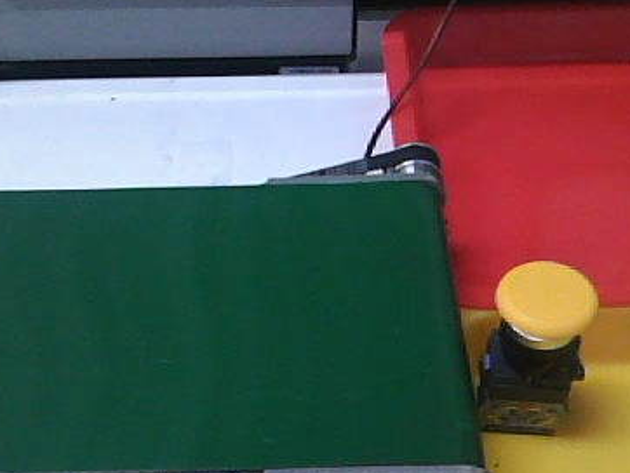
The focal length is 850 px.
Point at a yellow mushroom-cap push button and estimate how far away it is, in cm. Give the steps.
Location: (547, 303)
Edges: (490, 340), (579, 357)
Size in the image = sqrt((579 - 490)^2 + (357 - 340)^2) = 91 px
Real size: about 3.7 cm
Distance from the camera = focal length * real size / size in the image = 850 * 3.7 / 91 = 34.6 cm
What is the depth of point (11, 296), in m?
0.345
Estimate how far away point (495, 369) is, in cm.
35.8
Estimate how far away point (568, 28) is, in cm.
53.5
